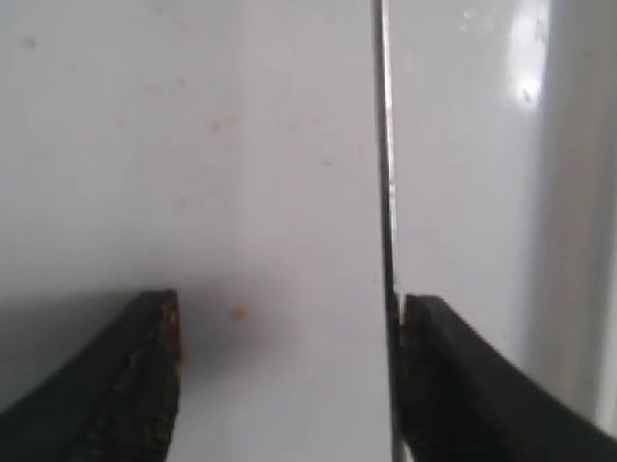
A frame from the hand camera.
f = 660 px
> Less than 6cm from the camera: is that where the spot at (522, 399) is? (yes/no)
no
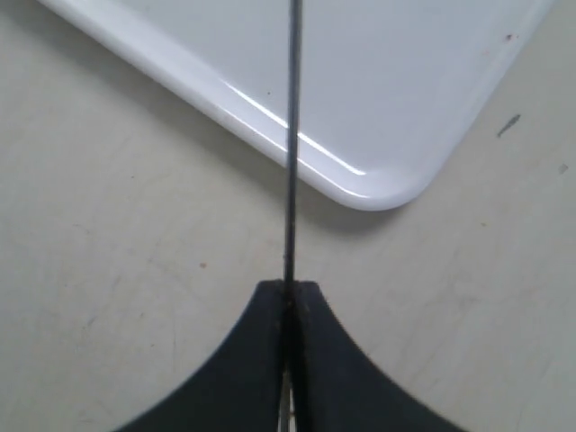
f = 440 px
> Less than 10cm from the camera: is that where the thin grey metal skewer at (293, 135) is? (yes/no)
no
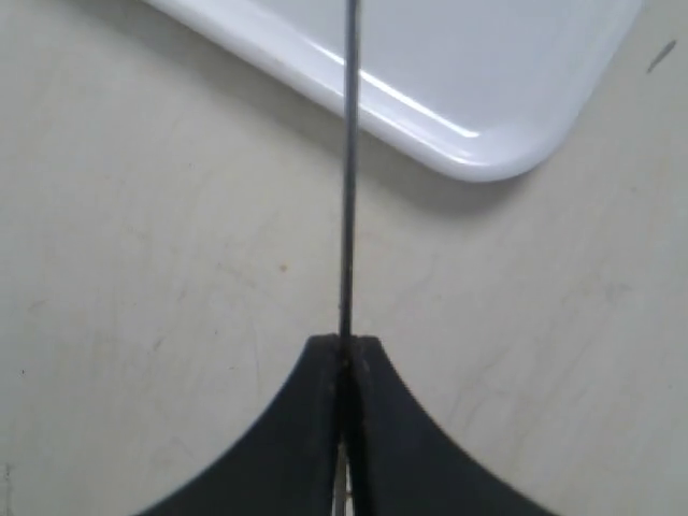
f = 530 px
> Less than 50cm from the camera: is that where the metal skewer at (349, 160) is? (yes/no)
yes
